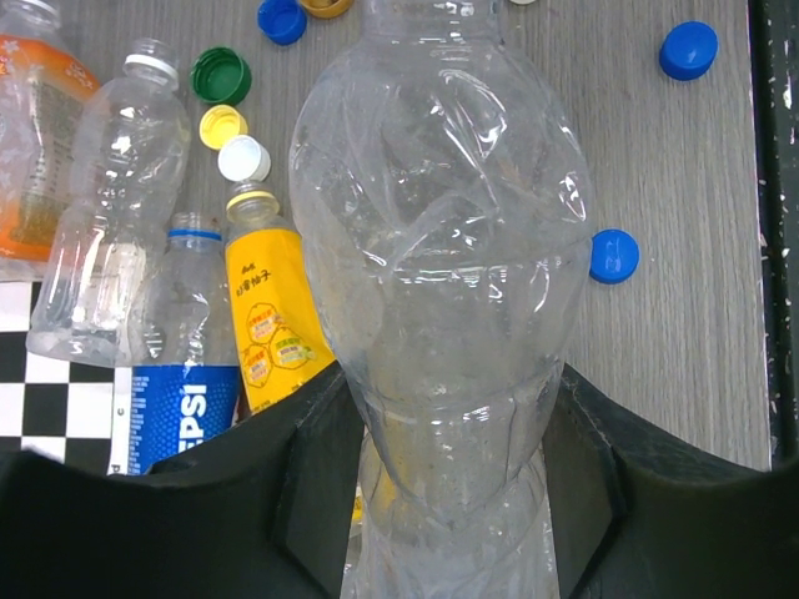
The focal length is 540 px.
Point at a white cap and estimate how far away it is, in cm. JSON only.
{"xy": [244, 161], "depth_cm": 34.8}
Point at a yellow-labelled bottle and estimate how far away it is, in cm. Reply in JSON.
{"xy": [285, 352], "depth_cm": 27.4}
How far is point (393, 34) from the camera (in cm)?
9.2
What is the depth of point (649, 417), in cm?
29.8
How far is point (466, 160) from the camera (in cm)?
9.1
